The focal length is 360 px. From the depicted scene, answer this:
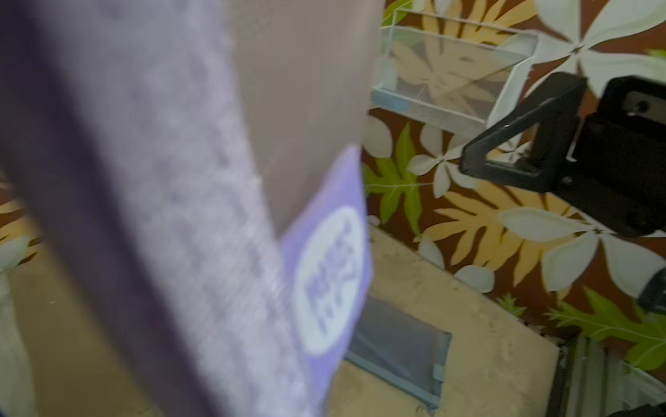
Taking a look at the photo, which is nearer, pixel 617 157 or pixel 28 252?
pixel 617 157

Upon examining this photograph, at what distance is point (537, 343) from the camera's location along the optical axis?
0.700 meters

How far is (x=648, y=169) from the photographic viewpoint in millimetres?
213

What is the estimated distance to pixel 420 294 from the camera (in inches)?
28.20

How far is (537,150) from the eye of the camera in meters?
0.236

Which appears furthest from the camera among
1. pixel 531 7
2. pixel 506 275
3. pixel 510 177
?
pixel 506 275

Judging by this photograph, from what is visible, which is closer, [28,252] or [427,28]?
[28,252]

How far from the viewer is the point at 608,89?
0.746ft

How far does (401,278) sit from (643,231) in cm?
53.8

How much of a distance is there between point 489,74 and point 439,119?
0.131 metres

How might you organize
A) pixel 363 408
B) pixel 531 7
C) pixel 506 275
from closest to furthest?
pixel 363 408, pixel 531 7, pixel 506 275

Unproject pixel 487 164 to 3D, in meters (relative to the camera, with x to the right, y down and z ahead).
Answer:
(0.083, -0.023, 0.212)

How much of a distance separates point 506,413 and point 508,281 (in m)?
0.281

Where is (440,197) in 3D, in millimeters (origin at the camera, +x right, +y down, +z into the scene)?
(223, -23, 814)

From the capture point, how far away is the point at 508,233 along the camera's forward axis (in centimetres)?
75.9

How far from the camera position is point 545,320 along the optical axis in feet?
2.547

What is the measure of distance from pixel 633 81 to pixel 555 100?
0.142 ft

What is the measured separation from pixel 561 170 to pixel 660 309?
0.395ft

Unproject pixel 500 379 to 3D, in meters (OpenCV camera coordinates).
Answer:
(0.258, 0.250, 0.616)

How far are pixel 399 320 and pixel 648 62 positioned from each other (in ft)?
1.616

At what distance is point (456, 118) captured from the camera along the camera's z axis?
620 millimetres

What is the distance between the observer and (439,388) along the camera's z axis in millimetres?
554

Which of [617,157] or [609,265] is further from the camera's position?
[609,265]
